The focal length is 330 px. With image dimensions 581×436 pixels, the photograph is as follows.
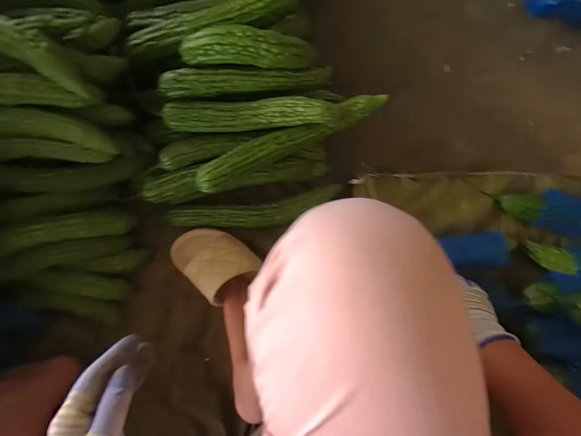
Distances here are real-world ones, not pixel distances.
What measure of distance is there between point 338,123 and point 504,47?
0.352m

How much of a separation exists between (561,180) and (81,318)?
2.791ft

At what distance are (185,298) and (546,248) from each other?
2.021 ft

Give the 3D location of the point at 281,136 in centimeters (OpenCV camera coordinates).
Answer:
(-1.4, -12.2, 49.4)

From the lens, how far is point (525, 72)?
22.27 inches

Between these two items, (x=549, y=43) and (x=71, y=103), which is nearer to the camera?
(x=71, y=103)

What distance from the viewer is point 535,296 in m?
0.486

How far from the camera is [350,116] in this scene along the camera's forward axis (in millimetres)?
493

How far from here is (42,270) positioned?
0.524 metres

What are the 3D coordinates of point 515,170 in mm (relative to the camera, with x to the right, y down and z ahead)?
(390, -82, 568)

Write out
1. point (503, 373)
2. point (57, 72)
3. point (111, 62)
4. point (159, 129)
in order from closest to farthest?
1. point (503, 373)
2. point (57, 72)
3. point (111, 62)
4. point (159, 129)

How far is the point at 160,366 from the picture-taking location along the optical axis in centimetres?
58.0

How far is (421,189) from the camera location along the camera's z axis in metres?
0.565

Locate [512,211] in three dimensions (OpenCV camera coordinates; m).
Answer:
(0.362, -0.010, 0.534)

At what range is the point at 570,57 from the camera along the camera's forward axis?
54.4cm

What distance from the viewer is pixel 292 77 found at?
0.500m

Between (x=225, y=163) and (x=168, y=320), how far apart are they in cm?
30.7

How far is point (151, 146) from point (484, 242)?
1.902 ft

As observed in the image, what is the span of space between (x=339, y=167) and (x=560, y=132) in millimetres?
374

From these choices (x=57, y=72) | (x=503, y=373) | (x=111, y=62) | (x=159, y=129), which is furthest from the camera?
(x=159, y=129)

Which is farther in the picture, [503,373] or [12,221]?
[12,221]

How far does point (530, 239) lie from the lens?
54.2 cm

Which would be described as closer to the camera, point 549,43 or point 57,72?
point 57,72
